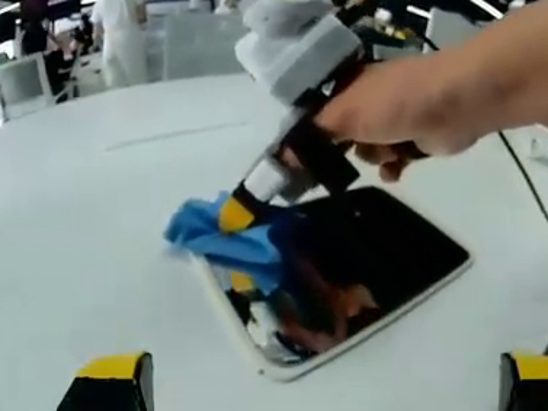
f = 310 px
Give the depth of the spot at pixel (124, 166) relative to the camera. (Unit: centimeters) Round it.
approx. 42 centimeters
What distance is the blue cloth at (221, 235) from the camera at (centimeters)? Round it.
approx. 26 centimeters
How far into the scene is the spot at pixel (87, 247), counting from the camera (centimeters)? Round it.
approx. 27 centimeters
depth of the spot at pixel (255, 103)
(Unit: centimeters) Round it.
approx. 72 centimeters
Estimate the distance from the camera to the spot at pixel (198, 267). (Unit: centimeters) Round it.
approx. 25 centimeters
